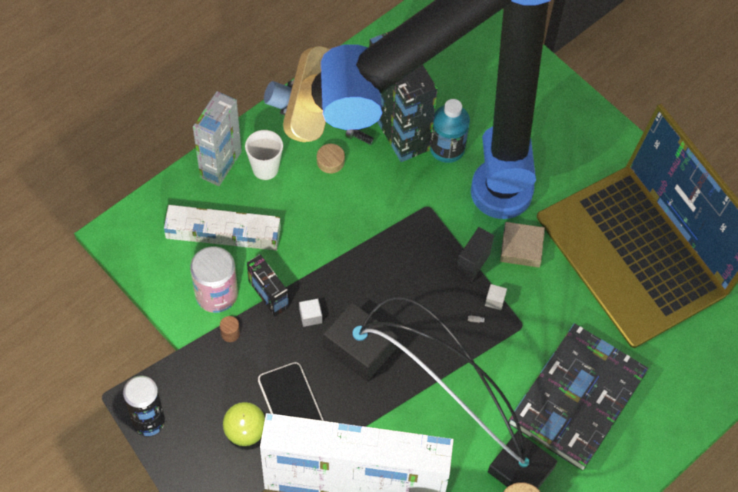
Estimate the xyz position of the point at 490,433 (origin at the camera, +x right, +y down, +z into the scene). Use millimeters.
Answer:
(186, 285, 2192)

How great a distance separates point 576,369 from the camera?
2420mm

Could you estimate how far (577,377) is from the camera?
2.41 meters

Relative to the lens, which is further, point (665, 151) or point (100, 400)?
point (100, 400)

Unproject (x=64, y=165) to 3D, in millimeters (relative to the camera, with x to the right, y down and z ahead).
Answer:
(-701, -185, 3319)

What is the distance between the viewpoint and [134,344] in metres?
3.11

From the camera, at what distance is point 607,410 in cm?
238.6

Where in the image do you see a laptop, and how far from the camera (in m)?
[652,234], 2.558 m

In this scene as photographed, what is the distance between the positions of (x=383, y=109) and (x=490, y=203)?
0.843 ft

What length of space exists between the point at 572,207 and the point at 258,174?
1.856ft

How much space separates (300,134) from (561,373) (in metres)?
0.61

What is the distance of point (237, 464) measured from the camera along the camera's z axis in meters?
2.34

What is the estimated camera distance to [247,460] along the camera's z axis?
2.35 metres

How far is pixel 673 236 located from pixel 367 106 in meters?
0.76

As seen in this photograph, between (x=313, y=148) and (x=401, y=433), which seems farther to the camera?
(x=313, y=148)

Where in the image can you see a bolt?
(360, 136)

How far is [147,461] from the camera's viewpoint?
234.2 centimetres

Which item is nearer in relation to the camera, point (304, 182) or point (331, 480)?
point (331, 480)

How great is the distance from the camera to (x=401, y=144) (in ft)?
8.46
